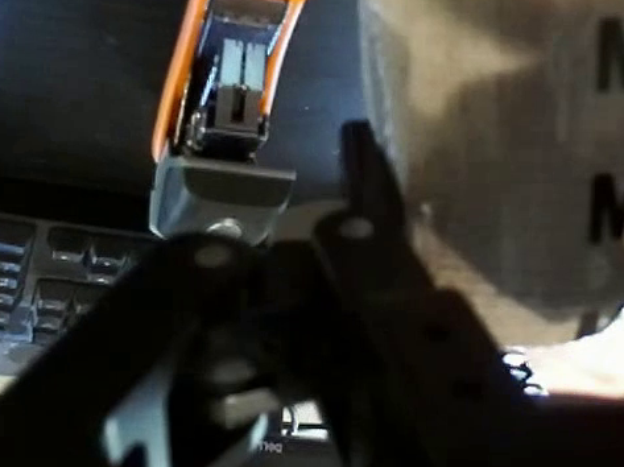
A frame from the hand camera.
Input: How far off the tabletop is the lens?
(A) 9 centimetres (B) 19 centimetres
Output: (B)
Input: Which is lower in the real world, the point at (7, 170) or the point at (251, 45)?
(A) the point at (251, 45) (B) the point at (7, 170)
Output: (B)
